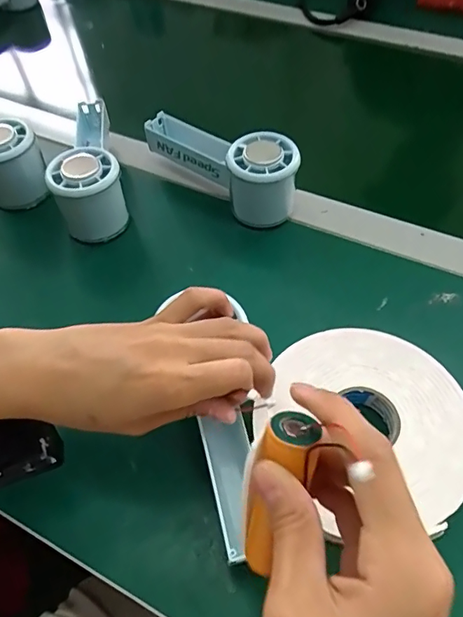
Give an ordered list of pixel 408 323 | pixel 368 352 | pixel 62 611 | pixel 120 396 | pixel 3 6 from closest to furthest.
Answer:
pixel 120 396 < pixel 368 352 < pixel 408 323 < pixel 62 611 < pixel 3 6

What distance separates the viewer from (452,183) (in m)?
1.226

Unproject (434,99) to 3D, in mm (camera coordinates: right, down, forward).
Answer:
(449, -462, 1069)

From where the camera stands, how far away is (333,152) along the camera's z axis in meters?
1.221

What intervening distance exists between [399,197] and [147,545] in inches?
47.36

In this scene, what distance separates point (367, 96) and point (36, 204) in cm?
86.5

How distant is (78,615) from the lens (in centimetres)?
41.5

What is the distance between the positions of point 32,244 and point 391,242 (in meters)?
0.336

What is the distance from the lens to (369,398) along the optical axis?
1.017 ft

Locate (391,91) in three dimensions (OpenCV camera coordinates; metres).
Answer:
(0.347, -0.472, 1.050)

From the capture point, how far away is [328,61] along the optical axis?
0.986 meters

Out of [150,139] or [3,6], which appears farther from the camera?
[3,6]

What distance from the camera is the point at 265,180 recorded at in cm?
37.4

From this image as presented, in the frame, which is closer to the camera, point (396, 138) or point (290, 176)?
point (290, 176)

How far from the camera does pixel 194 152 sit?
0.416 metres

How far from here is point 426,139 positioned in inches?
45.25

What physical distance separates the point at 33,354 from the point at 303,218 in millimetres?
261

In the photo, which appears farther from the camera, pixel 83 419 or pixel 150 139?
pixel 150 139

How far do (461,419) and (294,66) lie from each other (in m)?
0.908

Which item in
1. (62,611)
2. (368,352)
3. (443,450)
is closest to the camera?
(443,450)

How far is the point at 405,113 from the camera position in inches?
43.26

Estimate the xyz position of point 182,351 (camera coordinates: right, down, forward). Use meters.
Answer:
(-0.024, 0.021, 0.237)

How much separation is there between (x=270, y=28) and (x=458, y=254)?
69.0 centimetres
